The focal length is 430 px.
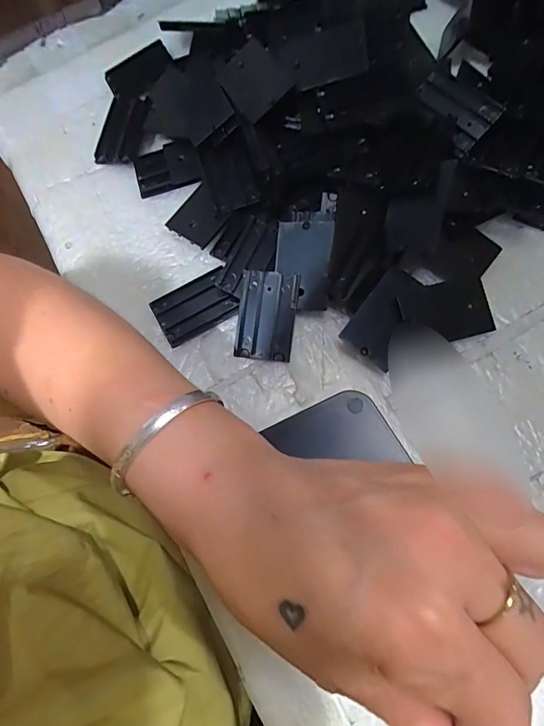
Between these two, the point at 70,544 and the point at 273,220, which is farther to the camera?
the point at 273,220

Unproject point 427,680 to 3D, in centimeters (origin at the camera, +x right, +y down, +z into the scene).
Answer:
(3.8, 7.7, 10.5)

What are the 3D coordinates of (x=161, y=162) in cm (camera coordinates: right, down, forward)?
(-8.2, -14.9, 32.2)

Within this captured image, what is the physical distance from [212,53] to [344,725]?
0.421 metres

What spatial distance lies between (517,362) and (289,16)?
27.6 centimetres

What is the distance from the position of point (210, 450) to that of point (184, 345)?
13.6 centimetres

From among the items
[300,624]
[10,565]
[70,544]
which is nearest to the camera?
[300,624]

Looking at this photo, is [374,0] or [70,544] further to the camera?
[374,0]

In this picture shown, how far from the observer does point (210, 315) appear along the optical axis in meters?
0.284

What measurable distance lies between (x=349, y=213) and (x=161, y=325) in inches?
5.46

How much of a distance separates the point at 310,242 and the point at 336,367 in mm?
79

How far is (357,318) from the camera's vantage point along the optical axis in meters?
0.257

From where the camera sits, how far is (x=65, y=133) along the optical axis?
34.1cm

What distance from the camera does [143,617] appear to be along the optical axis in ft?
0.886

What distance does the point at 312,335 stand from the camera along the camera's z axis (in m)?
0.274

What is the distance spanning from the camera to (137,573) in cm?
29.0

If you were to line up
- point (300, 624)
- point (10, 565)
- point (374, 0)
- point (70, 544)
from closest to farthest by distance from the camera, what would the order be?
point (300, 624)
point (10, 565)
point (70, 544)
point (374, 0)

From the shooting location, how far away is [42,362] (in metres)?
0.195

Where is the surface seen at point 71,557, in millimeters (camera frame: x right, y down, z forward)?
(-106, 102, 229)

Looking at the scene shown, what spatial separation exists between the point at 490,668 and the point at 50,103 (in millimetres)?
438

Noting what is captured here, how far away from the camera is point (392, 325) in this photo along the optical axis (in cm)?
25.7

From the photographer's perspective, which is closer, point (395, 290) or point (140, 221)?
point (395, 290)

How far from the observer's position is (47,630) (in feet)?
0.618
